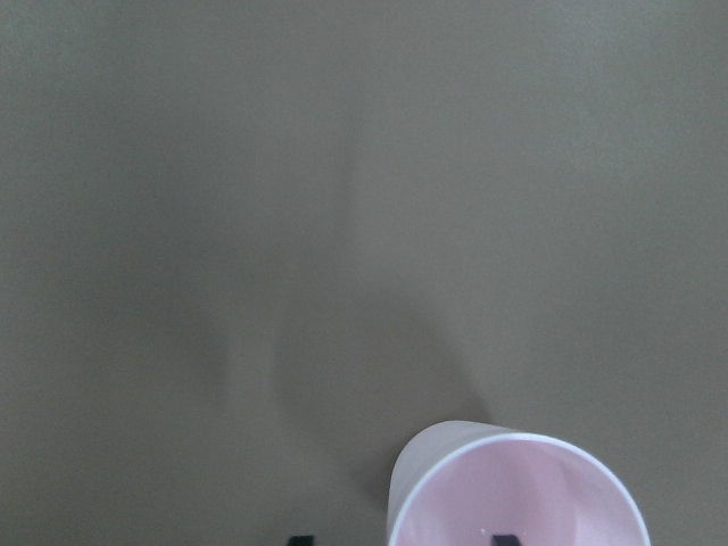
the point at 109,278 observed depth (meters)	0.23
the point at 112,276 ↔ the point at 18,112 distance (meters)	0.09
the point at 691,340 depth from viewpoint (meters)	0.24
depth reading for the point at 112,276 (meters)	0.23
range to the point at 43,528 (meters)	0.22
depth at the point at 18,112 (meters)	0.24
